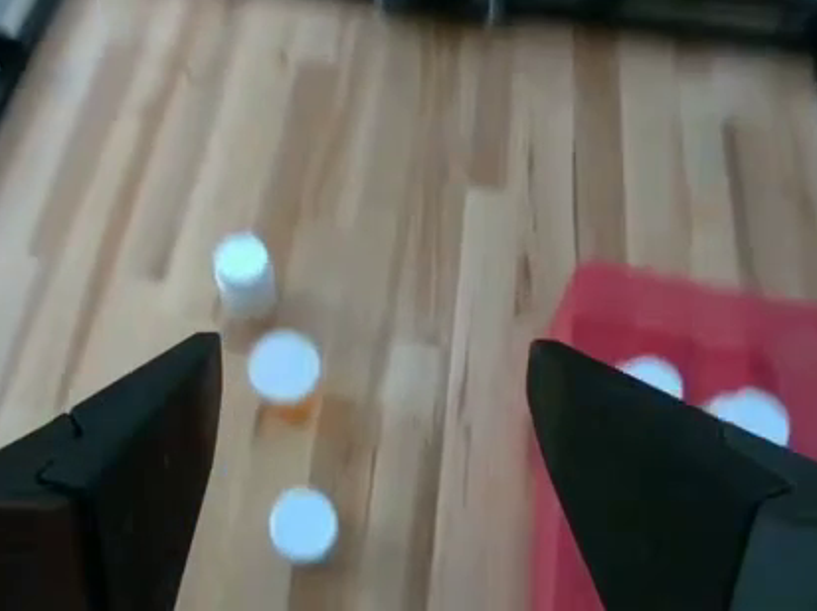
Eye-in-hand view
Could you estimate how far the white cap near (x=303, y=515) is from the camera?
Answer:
35.6cm
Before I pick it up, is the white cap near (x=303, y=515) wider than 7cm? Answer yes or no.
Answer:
no
